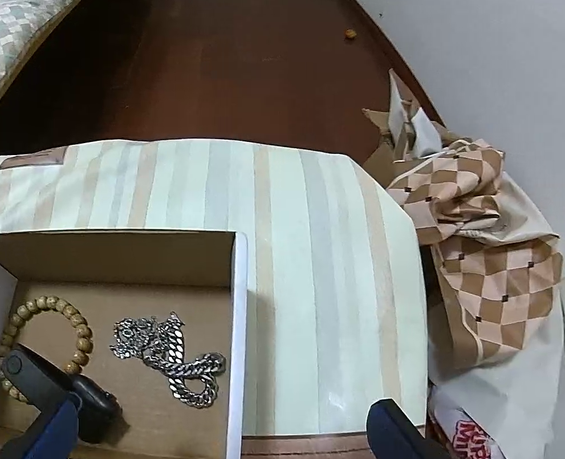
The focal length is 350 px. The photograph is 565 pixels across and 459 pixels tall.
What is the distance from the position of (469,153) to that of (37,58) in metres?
1.602

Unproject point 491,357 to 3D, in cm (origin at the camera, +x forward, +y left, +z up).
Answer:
(47.5, -35.2, -18.3)

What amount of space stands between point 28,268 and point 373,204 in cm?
26.3

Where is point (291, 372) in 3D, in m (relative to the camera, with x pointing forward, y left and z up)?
(0.210, -0.008, -0.090)

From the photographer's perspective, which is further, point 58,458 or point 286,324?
point 286,324

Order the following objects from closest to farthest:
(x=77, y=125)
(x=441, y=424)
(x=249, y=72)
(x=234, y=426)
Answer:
(x=234, y=426), (x=441, y=424), (x=77, y=125), (x=249, y=72)

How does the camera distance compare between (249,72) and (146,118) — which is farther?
(249,72)

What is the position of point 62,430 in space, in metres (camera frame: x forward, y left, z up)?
(0.073, 0.062, -0.056)

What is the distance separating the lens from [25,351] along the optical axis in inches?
5.71

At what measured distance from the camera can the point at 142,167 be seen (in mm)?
280

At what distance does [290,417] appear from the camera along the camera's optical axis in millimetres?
195

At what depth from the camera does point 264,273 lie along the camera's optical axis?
0.244 metres

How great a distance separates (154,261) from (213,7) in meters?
1.699

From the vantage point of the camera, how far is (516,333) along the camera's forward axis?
486 mm

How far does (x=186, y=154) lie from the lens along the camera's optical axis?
294 mm

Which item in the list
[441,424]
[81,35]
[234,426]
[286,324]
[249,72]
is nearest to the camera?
[234,426]

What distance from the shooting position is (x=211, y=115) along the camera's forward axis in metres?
0.994

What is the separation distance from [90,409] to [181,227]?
0.479 feet

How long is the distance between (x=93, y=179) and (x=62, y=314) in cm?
12.0

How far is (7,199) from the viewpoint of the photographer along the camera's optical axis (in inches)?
9.69

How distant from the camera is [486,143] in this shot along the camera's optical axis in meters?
0.629

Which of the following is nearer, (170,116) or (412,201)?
(412,201)

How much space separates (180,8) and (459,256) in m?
1.606
